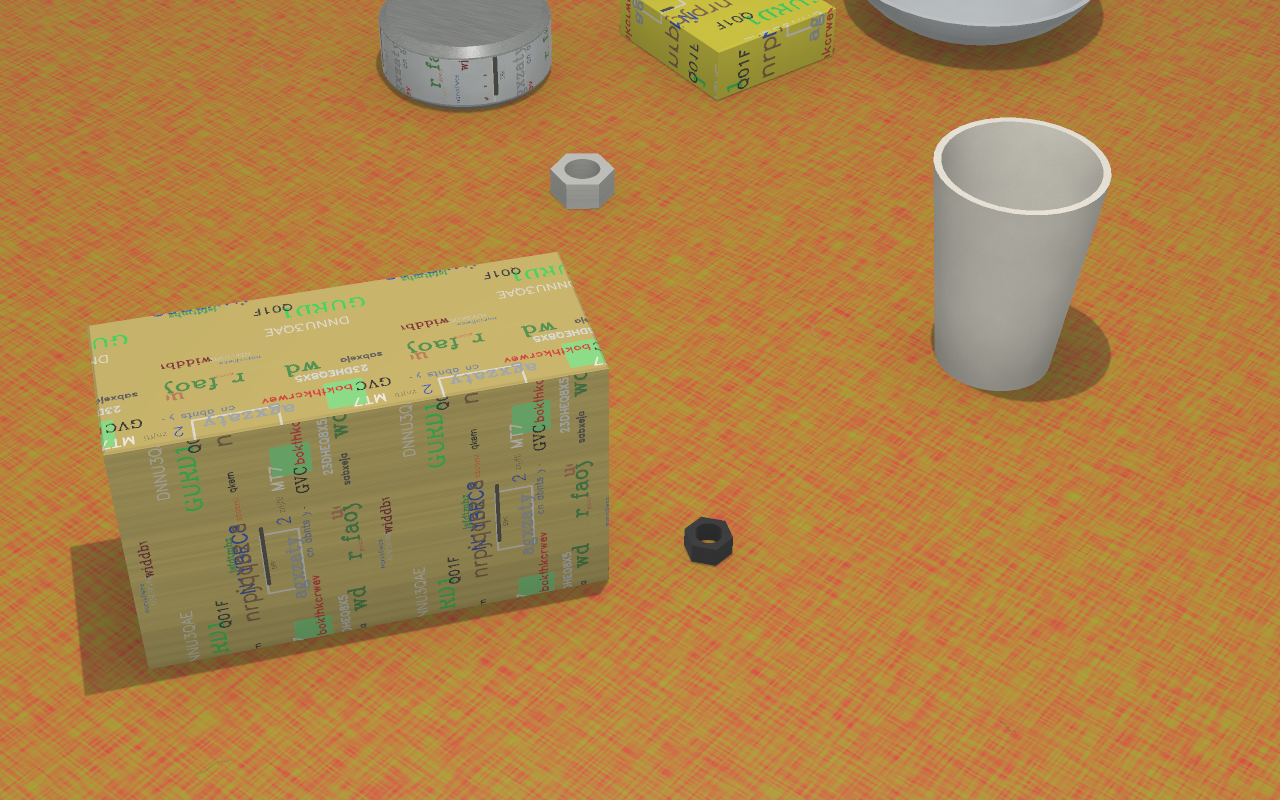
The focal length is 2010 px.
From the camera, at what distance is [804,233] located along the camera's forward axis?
0.910 metres

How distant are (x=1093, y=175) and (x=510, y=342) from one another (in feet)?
0.843

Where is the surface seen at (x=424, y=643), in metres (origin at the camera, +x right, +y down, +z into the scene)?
(-0.076, 0.086, 0.715)

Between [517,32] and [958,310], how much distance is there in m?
0.290

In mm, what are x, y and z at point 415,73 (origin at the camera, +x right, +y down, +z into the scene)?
(-109, -158, 976)

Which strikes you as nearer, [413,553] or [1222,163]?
[413,553]

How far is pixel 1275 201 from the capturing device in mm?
933

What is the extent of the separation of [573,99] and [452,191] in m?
0.098

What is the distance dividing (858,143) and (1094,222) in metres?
0.209

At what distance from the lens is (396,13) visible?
98.9 centimetres

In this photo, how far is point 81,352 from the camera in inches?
33.02

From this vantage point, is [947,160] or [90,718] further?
[947,160]

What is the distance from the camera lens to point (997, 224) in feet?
2.505

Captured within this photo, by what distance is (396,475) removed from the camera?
678 millimetres

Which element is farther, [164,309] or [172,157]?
[172,157]

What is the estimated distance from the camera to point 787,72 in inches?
39.97

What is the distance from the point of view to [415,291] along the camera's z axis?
2.314 feet
